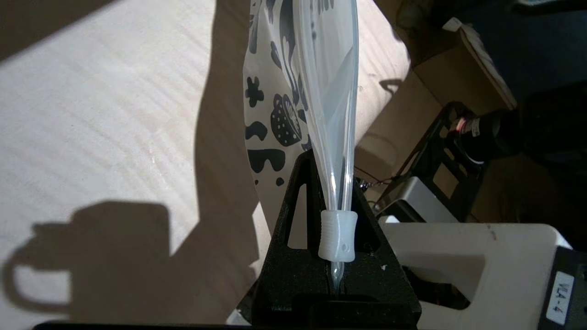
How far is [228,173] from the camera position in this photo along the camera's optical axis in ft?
0.700

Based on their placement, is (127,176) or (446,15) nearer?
(127,176)

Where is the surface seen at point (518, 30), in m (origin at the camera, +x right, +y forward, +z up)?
(0.787, 1.040, 0.487)

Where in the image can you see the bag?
(293, 91)

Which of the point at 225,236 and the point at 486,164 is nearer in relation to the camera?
the point at 225,236

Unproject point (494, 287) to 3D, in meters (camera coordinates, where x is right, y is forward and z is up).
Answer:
(0.174, 0.257, -0.102)

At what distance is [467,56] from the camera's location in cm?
119.1

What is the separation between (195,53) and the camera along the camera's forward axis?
0.214m

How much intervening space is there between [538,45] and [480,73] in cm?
20.0

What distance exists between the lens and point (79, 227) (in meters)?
0.167

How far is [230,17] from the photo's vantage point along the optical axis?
0.757 feet

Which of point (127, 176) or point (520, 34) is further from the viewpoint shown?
point (520, 34)

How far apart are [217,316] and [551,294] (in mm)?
247

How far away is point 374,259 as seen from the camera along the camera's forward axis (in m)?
0.074

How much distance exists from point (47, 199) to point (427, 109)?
1.559m

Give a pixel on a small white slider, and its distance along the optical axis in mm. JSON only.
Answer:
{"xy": [338, 236], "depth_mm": 73}

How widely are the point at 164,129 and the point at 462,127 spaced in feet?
1.730

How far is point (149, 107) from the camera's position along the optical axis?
0.194 metres

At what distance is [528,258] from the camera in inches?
9.98
